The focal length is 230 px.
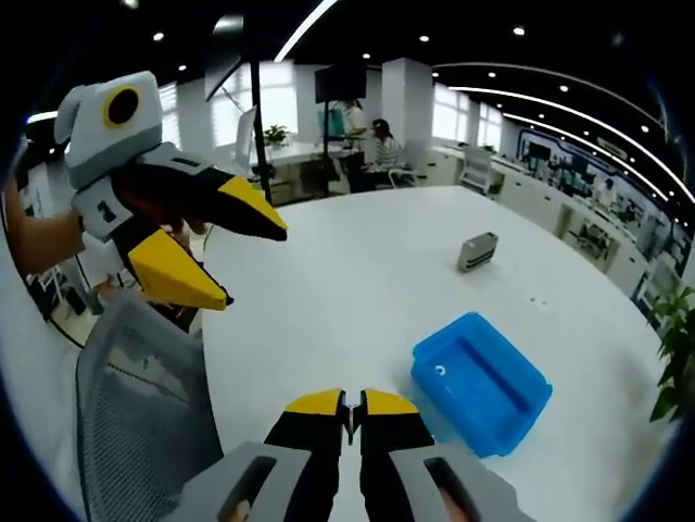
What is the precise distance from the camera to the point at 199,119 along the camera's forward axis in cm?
249.1

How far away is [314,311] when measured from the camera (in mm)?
358

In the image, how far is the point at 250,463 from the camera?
0.04 metres

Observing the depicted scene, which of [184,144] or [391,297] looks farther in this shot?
[184,144]

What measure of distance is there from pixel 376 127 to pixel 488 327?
2.20 m

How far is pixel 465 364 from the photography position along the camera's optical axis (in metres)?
0.27

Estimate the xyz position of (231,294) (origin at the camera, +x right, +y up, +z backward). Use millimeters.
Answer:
(-219, -31, -383)

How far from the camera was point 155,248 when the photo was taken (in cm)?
6.5

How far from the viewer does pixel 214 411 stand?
0.701 feet

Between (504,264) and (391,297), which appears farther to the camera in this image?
(504,264)

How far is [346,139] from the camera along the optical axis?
1.54 metres

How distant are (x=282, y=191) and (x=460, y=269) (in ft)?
10.51

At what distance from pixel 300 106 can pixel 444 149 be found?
107.66 inches

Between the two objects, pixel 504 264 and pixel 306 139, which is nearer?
pixel 504 264

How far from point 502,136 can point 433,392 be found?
7.59 meters

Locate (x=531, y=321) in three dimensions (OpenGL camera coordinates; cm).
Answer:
(34.1, -8.3, -32.9)

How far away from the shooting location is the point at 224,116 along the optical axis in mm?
2694

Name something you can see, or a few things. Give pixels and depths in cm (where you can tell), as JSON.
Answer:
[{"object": "blue container", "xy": [480, 381], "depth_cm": 25.1}, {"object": "mesh chair", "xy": [142, 413]}, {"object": "small grey box", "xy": [478, 250], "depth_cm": 41.6}]
